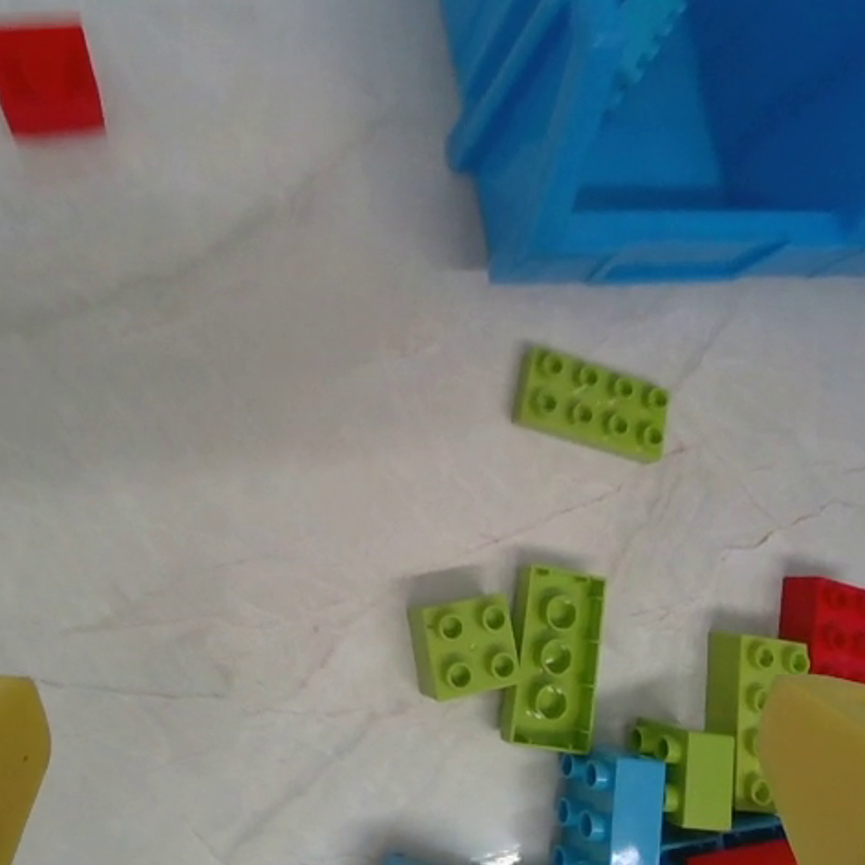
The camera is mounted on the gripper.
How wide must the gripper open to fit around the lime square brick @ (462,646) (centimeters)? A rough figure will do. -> approximately 3 centimeters
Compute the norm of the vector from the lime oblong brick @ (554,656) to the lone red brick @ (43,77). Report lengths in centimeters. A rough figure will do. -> approximately 27 centimeters
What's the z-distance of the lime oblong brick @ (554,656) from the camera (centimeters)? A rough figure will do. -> approximately 27 centimeters
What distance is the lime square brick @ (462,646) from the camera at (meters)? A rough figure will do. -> approximately 0.25 meters
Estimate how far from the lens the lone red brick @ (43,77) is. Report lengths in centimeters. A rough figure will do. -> approximately 24 centimeters
